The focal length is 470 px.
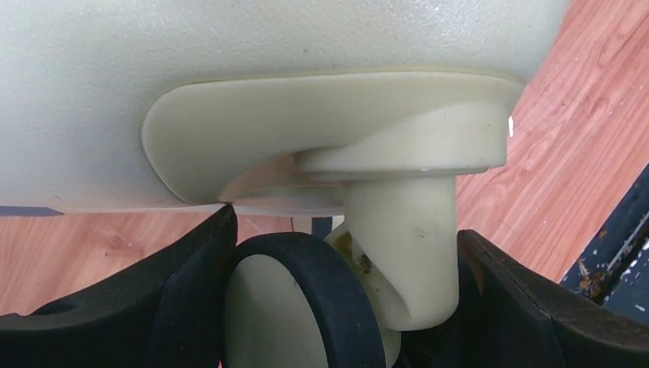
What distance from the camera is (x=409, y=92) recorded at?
9.5 cm

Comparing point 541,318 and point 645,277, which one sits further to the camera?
point 645,277

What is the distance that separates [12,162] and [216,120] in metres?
0.053

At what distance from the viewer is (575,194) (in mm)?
329

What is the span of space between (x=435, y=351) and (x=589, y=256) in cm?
28.6

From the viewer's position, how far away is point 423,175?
0.332 feet

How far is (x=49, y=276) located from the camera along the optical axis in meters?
0.352

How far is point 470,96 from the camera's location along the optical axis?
9.6 cm

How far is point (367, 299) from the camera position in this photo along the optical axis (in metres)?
0.106

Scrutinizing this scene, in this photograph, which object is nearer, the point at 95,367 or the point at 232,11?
the point at 95,367

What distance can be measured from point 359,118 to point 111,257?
0.998 ft

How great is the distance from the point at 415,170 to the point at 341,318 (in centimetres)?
3.5

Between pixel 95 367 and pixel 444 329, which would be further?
pixel 444 329

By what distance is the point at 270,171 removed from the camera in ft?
0.376

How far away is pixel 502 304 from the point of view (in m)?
0.094

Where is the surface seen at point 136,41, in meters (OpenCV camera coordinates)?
(-0.037, -0.028, 0.095)

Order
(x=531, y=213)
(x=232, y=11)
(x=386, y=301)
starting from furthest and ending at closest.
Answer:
(x=531, y=213), (x=386, y=301), (x=232, y=11)

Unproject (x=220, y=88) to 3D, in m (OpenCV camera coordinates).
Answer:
(-0.021, -0.020, 0.098)

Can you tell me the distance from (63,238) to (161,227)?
0.230ft

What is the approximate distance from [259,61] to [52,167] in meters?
0.060

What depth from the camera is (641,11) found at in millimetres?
307

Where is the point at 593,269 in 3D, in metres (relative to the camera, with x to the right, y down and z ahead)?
(0.207, 0.066, 0.347)

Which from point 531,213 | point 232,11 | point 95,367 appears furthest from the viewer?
point 531,213
